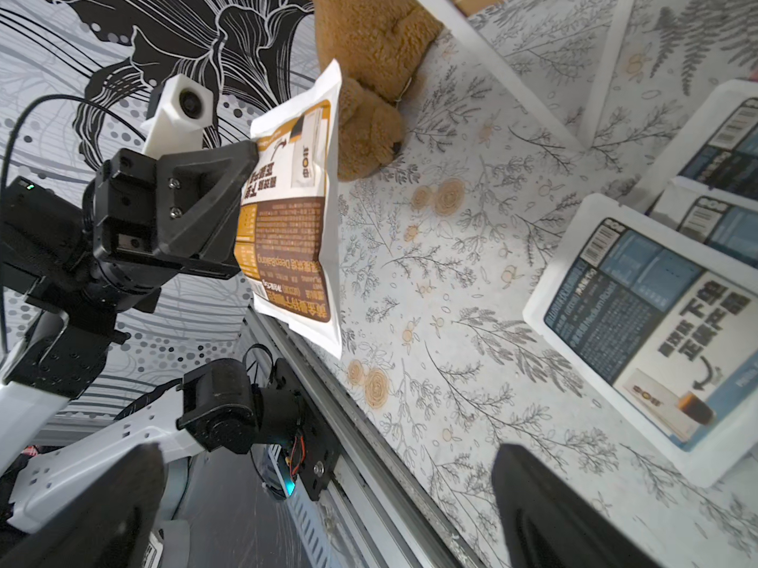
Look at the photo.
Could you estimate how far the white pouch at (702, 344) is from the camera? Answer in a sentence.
The distance between the lens and the white pouch at (702, 344) is 174 millimetres.
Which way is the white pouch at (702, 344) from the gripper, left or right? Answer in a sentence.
To grasp the white pouch at (702, 344), the jaws have to slide right.
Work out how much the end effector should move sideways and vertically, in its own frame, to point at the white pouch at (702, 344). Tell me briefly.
It's 180 millimetres to the right and 24 millimetres down.
